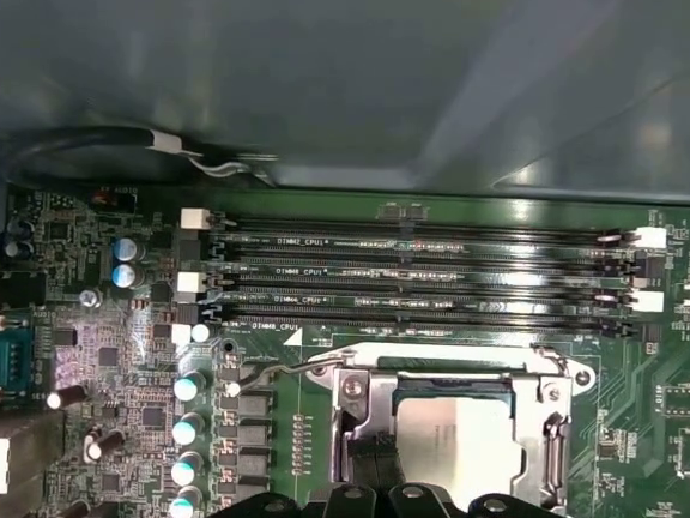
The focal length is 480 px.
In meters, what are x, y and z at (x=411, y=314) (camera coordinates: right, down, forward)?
(0.023, 0.020, 0.166)

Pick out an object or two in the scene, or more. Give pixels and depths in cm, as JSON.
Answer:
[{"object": "steel-framed socket", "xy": [357, 395], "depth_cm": 16.3}, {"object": "green motherboard", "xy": [670, 462], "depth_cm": 16.8}]

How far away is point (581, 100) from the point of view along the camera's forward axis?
8.3 centimetres

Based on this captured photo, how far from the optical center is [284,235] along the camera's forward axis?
6.56 inches

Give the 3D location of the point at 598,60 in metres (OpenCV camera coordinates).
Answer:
(0.036, -0.028, 0.068)

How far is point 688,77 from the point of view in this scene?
7.2cm

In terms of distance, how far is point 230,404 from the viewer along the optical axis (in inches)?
6.51

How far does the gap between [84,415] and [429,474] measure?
4.83 inches

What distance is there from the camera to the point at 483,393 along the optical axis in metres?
0.16

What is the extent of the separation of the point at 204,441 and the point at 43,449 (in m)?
0.05

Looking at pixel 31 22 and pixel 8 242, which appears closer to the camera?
pixel 31 22

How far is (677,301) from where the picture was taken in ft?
0.56

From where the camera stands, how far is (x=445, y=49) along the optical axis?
2.72 inches

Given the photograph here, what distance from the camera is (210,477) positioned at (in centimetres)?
16.5

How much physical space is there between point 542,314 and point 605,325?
0.02 meters

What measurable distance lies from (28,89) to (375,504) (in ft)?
0.36

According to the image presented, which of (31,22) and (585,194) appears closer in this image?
(31,22)

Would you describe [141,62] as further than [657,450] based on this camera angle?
No
